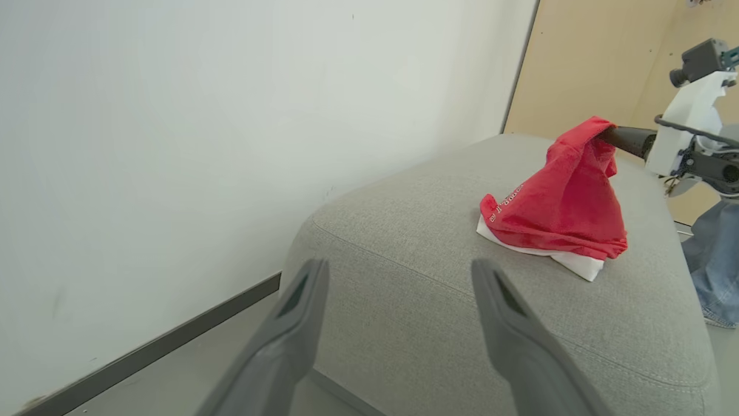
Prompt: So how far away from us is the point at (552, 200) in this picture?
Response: 379 mm

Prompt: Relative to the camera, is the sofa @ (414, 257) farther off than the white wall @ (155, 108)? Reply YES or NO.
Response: NO

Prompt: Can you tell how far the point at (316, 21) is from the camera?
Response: 725 mm

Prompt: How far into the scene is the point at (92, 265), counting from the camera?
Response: 551 mm

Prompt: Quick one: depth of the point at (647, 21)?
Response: 1376 mm

